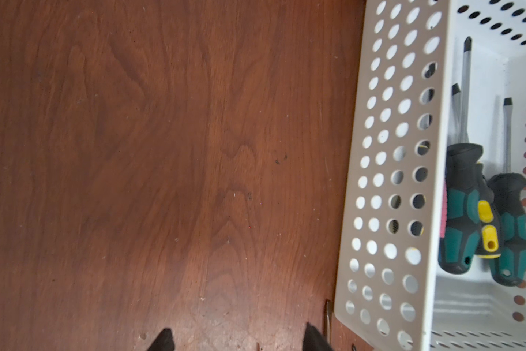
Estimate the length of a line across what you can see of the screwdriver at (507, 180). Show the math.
True span: about 17.7 cm
Opposite edges: (506, 98), (510, 286)
Apparent span = sqrt((510 - 506)^2 + (286 - 98)^2) = 188 px
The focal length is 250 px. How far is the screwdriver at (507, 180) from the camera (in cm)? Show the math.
Depth = focal length * true span / apparent span = 250 * 17.7 / 188 = 23.5 cm
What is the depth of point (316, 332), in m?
0.09
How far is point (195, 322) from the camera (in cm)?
17.7
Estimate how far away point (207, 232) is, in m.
0.18
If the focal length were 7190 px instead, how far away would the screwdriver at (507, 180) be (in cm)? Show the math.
Depth = focal length * true span / apparent span = 7190 * 17.7 / 188 = 676.9 cm
